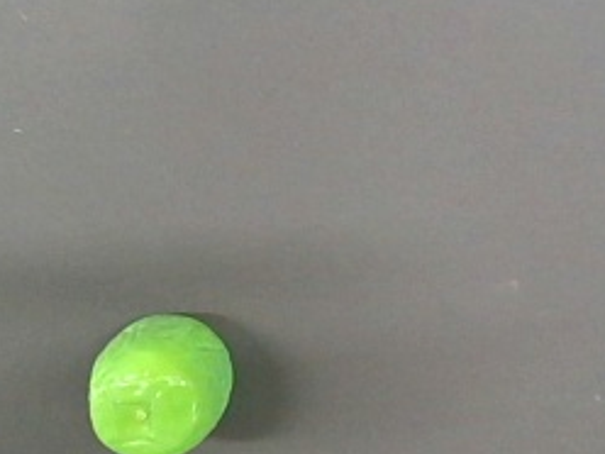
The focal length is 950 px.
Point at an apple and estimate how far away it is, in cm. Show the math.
Location: (162, 386)
Opposite edges: (103, 444), (215, 332)
Size in the image = √((215 − 103)² + (444 − 332)²) = 158 px
Actual size ≈ 8.4 cm
Distance = focal length × actual size / size in the image = 950 × 8.4 / 158 = 50.5 cm
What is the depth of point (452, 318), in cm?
54.7
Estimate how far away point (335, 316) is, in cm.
54.7
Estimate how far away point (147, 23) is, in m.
0.512
